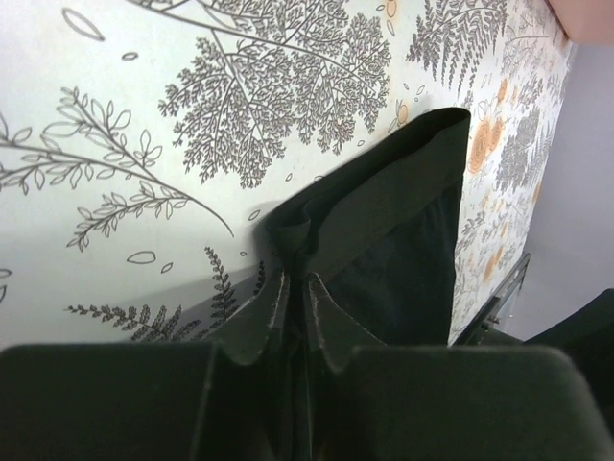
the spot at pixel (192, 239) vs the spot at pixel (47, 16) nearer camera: the spot at pixel (47, 16)
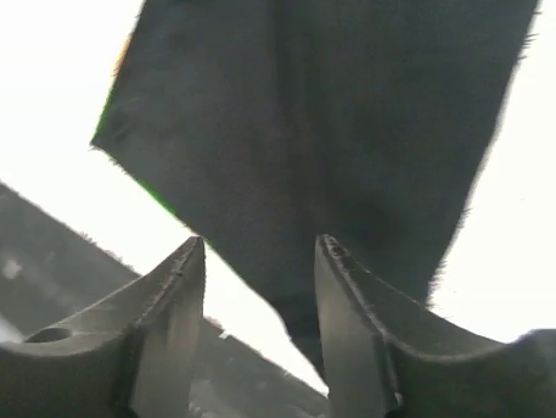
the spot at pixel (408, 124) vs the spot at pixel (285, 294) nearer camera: the spot at pixel (408, 124)
